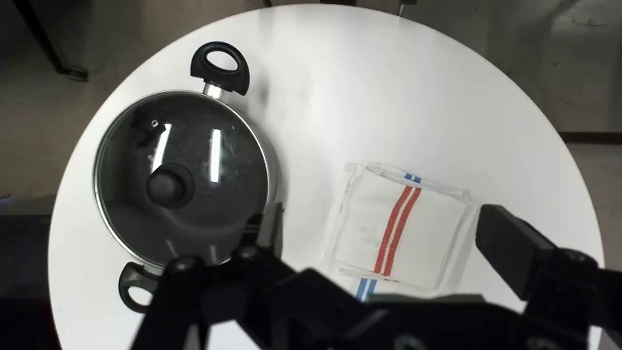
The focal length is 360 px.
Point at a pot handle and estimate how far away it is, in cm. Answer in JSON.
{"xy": [233, 80], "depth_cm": 45.2}
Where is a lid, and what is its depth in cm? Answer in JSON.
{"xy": [228, 194], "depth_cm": 58.3}
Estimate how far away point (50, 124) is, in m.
1.397
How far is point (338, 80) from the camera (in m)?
0.543
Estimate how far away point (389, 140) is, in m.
0.544
